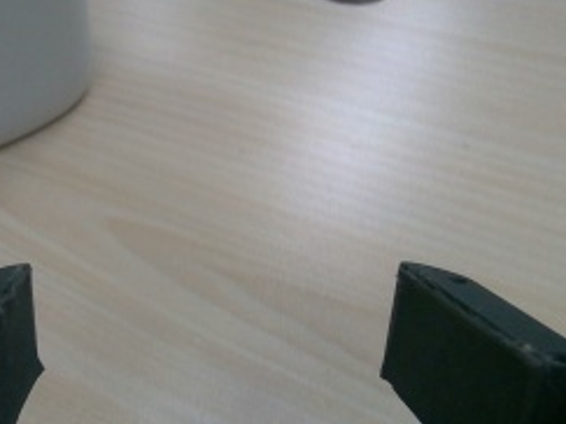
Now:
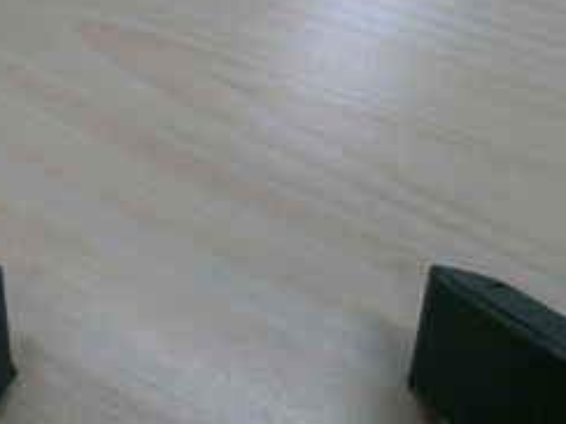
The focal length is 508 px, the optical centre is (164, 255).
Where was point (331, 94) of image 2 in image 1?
[301, 281]
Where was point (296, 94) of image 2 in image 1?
[274, 281]
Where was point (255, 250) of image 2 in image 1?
[241, 411]
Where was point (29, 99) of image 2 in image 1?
[71, 285]
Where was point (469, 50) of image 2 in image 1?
[408, 242]
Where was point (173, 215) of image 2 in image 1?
[179, 382]
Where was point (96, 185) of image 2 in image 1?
[121, 356]
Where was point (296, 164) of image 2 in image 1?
[274, 339]
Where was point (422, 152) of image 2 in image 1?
[372, 329]
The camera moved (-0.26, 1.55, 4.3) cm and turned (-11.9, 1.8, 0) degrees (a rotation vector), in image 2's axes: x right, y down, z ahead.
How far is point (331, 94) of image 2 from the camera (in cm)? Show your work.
Match in image 1: (301, 281)
Lens distortion: small
Corrected for the turn = (301, 281) rotated by (11.9, -1.8, 0) degrees = (285, 175)
Disparity in y = 175 - 94 = 81 px
Pixels from centre = 175 - 255 = -80 px
Depth = (focal length · move down - pixels from centre · move ahead) / disparity = (508 · 1.55 - (-80) · 4.3) / 81 = (787.4 - (-344)) / 81 = 1131.4 / 81 = 14.0 cm
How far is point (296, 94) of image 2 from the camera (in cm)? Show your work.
Match in image 1: (274, 281)
Lens distortion: small
Corrected for the turn = (274, 281) rotated by (11.9, -1.8, 0) degrees = (258, 175)
Disparity in y = 175 - 94 = 81 px
Pixels from centre = 175 - 255 = -80 px
Depth = (focal length · move down - pixels from centre · move ahead) / disparity = (508 · 1.55 - (-80) · 4.3) / 81 = (787.4 - (-344)) / 81 = 1131.4 / 81 = 14.0 cm
